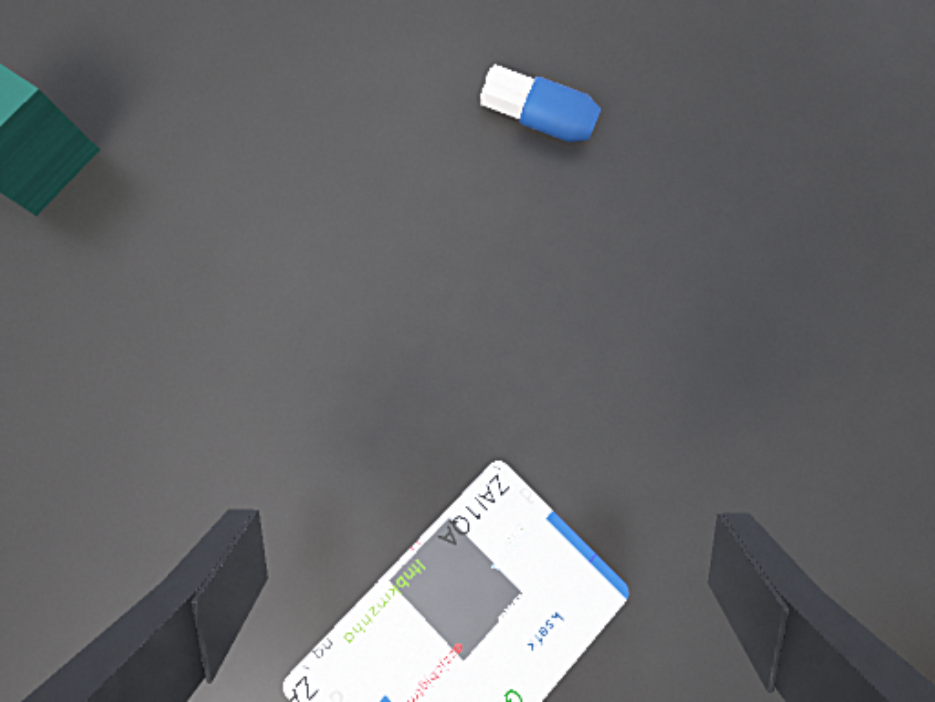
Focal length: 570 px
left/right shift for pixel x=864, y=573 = right: 11.2 centimetres
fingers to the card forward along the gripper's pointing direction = 2.3 centimetres
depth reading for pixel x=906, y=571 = 16.7 centimetres
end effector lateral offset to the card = left: 0.4 centimetres
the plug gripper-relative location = right: 1.8 centimetres, up: 10.2 centimetres, forward: 9.5 centimetres
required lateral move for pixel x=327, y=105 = left
